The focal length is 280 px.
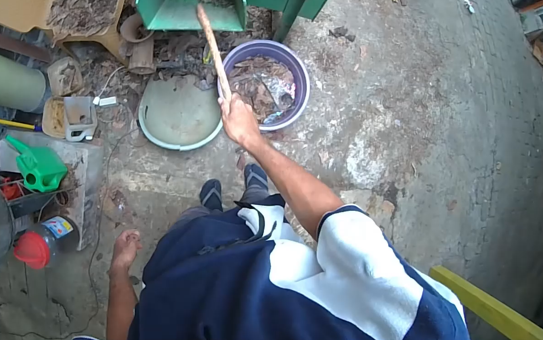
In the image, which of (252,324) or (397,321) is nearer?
(397,321)

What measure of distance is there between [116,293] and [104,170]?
3.634 ft

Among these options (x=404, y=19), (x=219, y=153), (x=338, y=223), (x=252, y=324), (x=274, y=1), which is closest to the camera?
(x=252, y=324)

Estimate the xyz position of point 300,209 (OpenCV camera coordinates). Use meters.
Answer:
(0.051, 0.068, 0.488)

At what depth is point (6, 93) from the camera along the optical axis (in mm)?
868

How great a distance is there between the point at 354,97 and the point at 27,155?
68.79 inches

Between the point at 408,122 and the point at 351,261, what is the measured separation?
64.11 inches

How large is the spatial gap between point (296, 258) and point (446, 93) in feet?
6.618

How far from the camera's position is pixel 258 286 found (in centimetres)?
31.4

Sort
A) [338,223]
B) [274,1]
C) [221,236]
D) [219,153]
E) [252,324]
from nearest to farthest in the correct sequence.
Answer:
[252,324], [338,223], [221,236], [274,1], [219,153]

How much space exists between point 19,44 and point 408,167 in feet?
8.340

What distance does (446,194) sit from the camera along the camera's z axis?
175.0cm

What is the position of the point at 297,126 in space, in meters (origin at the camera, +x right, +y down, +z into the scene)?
(0.147, -0.237, 1.528)

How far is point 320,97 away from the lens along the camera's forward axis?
1.524 metres

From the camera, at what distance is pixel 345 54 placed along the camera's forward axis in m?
1.549

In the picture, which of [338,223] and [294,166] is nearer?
[338,223]

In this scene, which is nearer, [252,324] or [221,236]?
[252,324]

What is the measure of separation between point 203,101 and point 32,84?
97.5 cm

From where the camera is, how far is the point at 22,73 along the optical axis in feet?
3.094

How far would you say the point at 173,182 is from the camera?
144.5 centimetres

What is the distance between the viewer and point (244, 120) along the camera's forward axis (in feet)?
1.882

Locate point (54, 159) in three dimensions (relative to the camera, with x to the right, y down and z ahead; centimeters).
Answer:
(-104.4, -3.6, 106.0)

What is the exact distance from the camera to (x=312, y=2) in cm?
86.4
